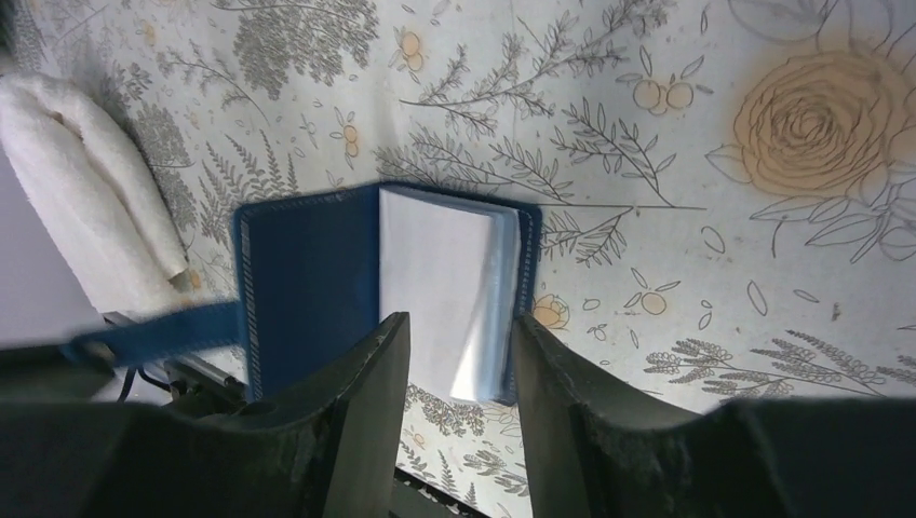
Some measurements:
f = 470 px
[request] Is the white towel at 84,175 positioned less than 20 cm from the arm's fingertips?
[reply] no
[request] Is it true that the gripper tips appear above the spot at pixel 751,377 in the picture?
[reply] yes
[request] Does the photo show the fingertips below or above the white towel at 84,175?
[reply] below
